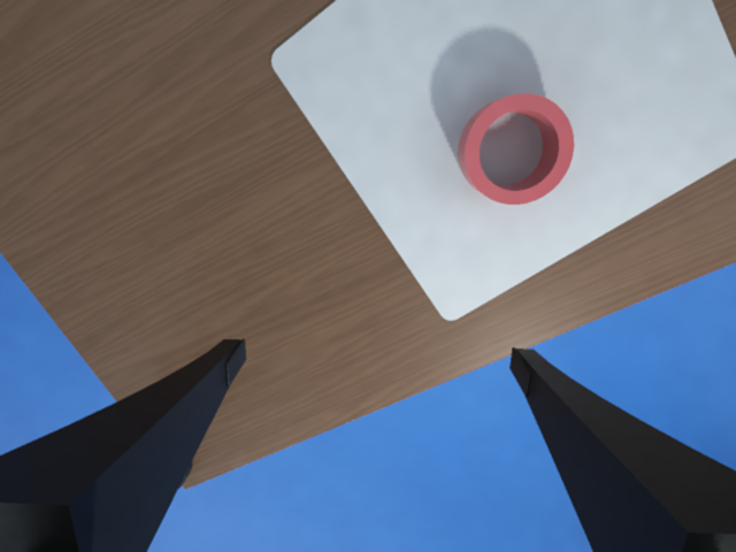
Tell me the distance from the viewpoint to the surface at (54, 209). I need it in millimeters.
518mm.

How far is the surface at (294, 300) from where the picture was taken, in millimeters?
537mm.

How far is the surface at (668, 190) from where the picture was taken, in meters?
0.470m.

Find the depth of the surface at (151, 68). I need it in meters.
0.463m.

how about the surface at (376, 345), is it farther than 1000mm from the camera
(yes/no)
No.

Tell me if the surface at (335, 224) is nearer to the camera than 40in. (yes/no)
Yes.

